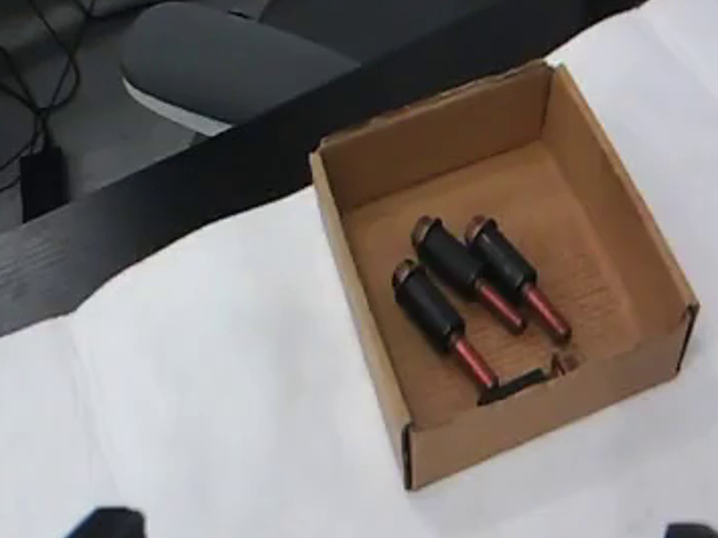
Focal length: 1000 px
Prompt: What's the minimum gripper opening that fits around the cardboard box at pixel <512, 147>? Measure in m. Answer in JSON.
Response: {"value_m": 0.141}

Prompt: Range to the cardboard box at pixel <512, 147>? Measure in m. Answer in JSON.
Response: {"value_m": 0.530}

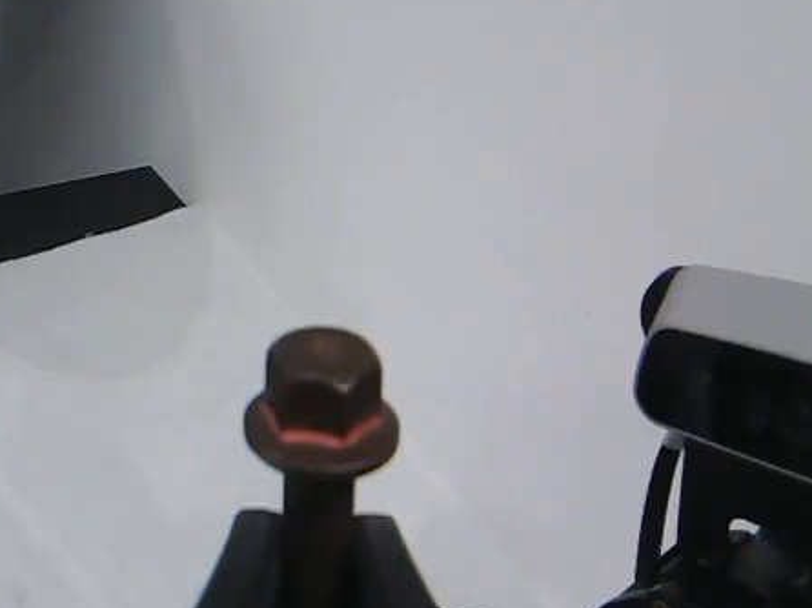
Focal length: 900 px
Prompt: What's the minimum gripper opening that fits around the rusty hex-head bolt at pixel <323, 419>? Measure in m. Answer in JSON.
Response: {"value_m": 0.015}

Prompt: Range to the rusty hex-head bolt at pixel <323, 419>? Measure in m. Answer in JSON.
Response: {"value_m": 0.098}

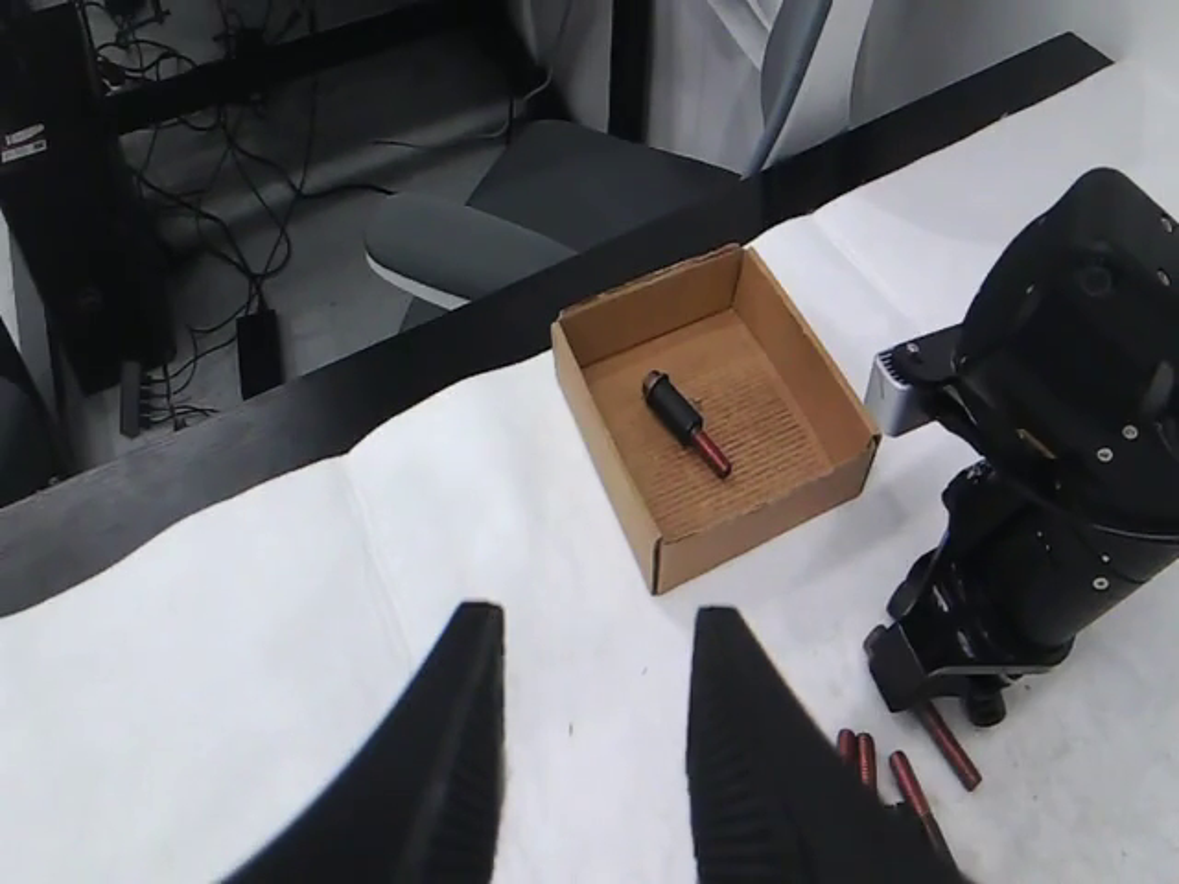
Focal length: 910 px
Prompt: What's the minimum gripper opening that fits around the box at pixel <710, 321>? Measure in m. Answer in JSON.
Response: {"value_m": 0.149}

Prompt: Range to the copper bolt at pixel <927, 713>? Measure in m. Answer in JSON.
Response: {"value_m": 0.435}

